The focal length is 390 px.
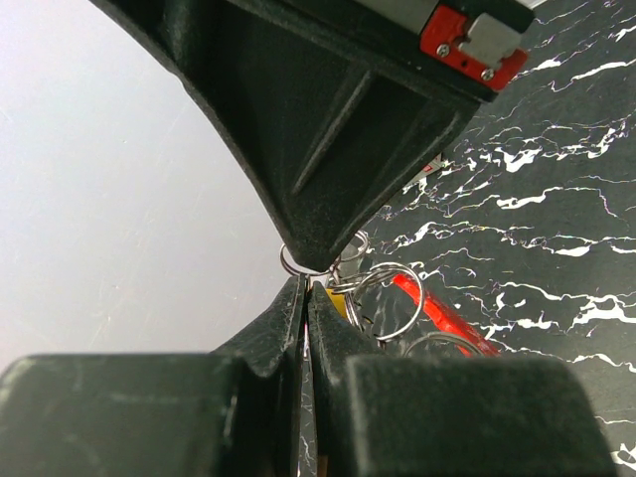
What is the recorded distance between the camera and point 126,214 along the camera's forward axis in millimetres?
534

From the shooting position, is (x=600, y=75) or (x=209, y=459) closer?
(x=209, y=459)

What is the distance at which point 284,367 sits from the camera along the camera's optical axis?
0.223 feet

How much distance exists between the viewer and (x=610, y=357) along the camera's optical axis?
286 millimetres

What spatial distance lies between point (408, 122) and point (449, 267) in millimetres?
378

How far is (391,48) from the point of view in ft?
0.24

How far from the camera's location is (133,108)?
54.2 cm

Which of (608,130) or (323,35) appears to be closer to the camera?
(323,35)

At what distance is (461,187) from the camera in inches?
18.90

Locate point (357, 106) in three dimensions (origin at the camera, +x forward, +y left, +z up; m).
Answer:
(0.089, -0.011, 0.031)

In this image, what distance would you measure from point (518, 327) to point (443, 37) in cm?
34.6

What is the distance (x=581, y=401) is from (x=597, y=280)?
0.35 metres

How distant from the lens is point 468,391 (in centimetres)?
3.2

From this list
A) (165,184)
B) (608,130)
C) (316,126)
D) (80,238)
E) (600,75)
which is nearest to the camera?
(316,126)

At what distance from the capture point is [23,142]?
48.0 cm

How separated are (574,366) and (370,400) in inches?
13.71

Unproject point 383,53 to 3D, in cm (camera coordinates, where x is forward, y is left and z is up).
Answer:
(7.4, -1.4, 3.6)
